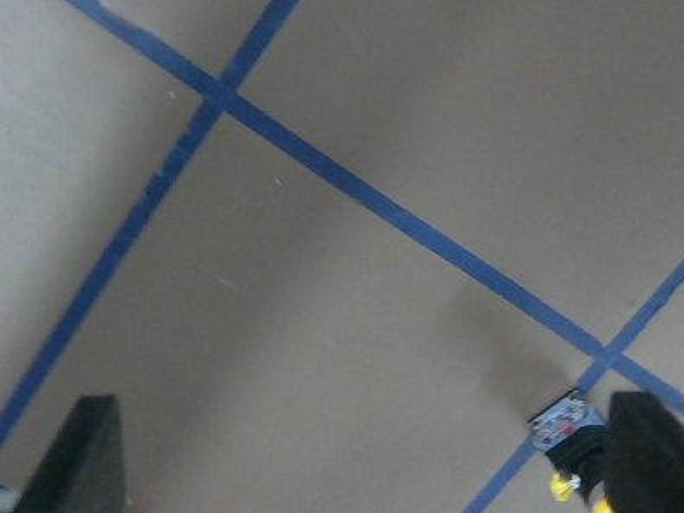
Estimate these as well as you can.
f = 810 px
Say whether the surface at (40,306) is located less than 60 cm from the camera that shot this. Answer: yep
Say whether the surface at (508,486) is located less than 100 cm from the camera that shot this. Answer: yep
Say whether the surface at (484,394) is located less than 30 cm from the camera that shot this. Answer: nope
